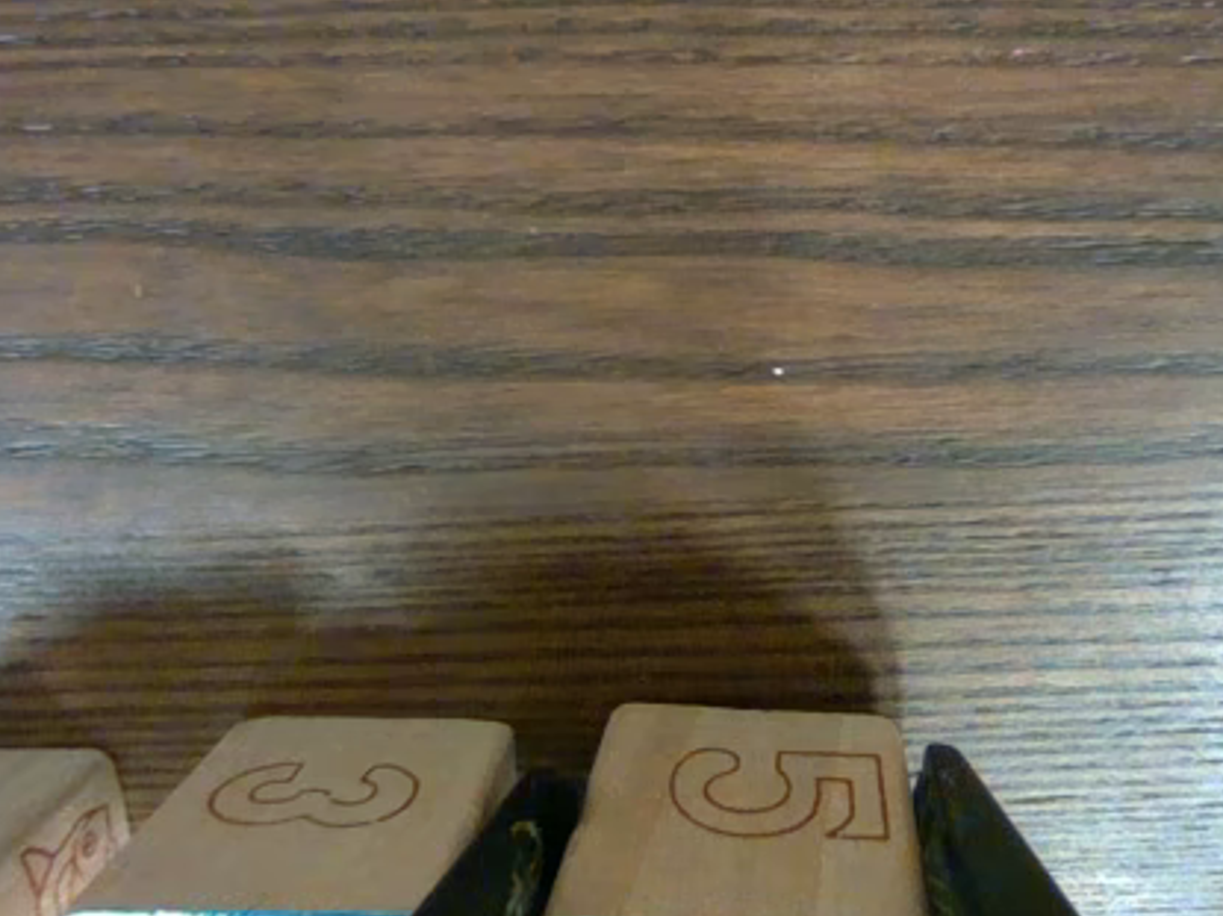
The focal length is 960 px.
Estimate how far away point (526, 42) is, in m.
0.086
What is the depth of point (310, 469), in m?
0.096
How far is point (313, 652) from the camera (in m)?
0.101
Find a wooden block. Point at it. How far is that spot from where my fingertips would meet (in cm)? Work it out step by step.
Where the fingertips would meet: pixel (710, 821), depth ≈ 9.5 cm
Wooden block: pixel (735, 902), depth ≈ 7.3 cm
Forward = object depth - fingertip depth = 7.3 - 9.5 = -2.2 cm
Right of the fingertips ≈ 0.2 cm
Down from the fingertips ≈ -0.1 cm
Total distance = √(forward² + right² + down²) = √((-2.2)² + 0.2² + (-0.1)²) = 2.2 cm
